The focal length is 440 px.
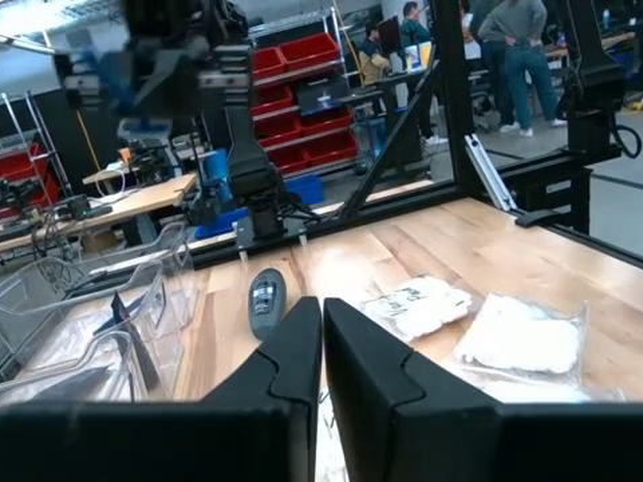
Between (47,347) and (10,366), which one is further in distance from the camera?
(47,347)

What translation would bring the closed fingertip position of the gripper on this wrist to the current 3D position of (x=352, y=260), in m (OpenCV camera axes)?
(0.044, 0.008, 0.531)

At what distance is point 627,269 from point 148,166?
253.0 cm

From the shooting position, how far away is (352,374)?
0.254 feet

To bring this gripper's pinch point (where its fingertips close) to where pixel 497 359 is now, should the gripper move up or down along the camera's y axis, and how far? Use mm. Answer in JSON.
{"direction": "down", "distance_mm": 75}

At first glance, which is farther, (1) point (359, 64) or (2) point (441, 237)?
(1) point (359, 64)

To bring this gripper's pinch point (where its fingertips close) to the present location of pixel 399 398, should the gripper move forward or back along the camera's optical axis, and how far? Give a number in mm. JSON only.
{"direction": "back", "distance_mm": 49}

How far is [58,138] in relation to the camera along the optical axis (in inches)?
143.32

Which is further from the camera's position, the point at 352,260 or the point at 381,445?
the point at 352,260

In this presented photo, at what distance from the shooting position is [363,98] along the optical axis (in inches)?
137.42

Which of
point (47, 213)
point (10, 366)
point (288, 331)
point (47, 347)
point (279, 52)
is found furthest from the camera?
point (279, 52)

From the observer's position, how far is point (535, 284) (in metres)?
0.47

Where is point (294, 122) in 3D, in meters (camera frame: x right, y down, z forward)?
(-0.232, -0.963, 3.529)

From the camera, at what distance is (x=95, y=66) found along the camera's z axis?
1.219ft

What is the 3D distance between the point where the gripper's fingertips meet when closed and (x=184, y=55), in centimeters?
33.8

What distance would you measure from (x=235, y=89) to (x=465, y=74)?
0.46m

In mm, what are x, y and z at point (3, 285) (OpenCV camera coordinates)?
(-434, 61, 550)

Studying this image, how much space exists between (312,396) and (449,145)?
0.76m

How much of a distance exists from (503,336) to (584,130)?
592 millimetres

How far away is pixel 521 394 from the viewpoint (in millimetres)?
329

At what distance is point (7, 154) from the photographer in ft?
11.13

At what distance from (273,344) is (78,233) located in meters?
2.12

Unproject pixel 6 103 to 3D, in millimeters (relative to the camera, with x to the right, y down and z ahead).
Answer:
(-2721, -1187, 3493)

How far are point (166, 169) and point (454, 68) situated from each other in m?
2.25

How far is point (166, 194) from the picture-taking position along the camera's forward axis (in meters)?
2.05

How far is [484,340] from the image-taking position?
37.7cm

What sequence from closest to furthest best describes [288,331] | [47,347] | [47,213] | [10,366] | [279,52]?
[288,331]
[10,366]
[47,347]
[47,213]
[279,52]
